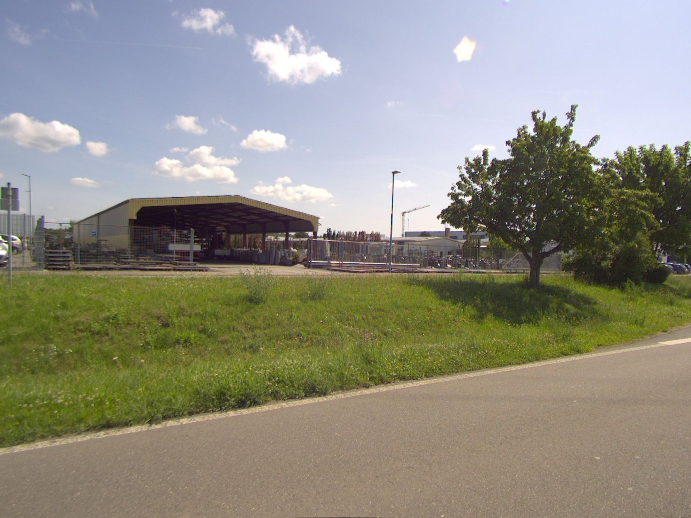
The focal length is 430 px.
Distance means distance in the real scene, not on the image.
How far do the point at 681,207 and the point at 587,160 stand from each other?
39.2 feet

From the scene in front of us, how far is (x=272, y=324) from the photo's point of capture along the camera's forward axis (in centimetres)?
799

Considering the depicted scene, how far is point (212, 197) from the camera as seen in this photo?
30.8m

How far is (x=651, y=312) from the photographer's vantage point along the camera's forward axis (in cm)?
1284

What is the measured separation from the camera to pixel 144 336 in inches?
270

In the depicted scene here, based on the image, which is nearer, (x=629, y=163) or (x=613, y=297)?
(x=613, y=297)

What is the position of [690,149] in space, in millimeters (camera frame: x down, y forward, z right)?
(-5209, 21112, 17080)

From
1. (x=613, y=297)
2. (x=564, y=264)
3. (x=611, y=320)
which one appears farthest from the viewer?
(x=564, y=264)

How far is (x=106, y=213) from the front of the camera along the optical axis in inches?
1361

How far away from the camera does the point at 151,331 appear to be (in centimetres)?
694

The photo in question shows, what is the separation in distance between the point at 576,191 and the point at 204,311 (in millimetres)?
11674

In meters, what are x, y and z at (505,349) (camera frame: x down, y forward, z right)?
(1.39, 6.83, 2.56)

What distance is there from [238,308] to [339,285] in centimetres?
347

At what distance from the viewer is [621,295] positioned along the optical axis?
1475 centimetres

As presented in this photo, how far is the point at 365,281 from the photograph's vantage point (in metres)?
11.7

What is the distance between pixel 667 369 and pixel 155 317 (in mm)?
8012

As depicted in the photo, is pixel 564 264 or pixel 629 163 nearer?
pixel 564 264

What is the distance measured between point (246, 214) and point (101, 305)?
3656 centimetres

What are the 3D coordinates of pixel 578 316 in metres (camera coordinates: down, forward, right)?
(1.34, 10.32, 5.65)

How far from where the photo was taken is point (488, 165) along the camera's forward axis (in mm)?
14103

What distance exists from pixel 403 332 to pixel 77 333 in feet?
18.8

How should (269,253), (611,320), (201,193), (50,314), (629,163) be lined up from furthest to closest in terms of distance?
(269,253) → (201,193) → (629,163) → (611,320) → (50,314)

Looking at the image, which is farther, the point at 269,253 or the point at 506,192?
the point at 269,253
